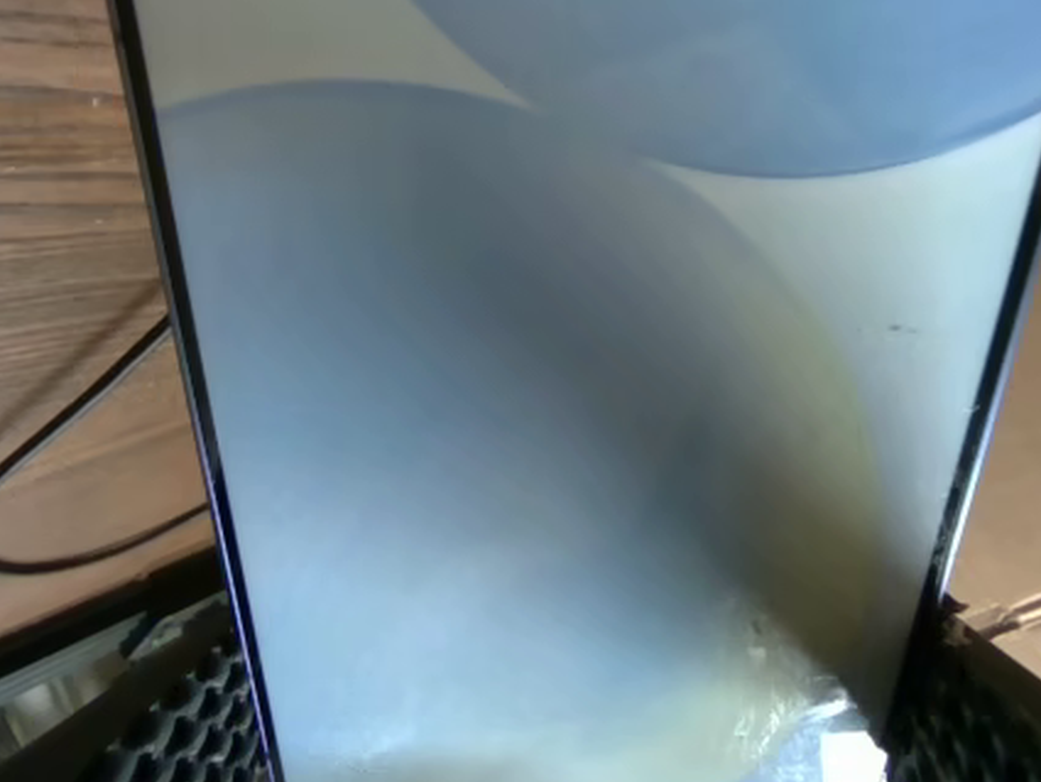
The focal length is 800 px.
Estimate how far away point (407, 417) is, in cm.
7.4
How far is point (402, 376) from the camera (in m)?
0.072
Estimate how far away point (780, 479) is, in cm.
7.6
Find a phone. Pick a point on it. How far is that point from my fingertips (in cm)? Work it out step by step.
Where the fingertips would meet: at (538, 656), depth ≈ 9.5 cm
Phone: at (601, 187), depth ≈ 6.5 cm
Ahead = object depth - fingertip depth = 6.5 - 9.5 = -3.0 cm
Right of the fingertips ≈ 0.5 cm
Down from the fingertips ≈ -4.9 cm
Distance = sqrt(ahead^2 + right^2 + down^2) = sqrt((-3.0)^2 + 0.5^2 + (-4.9)^2) = 5.8 cm
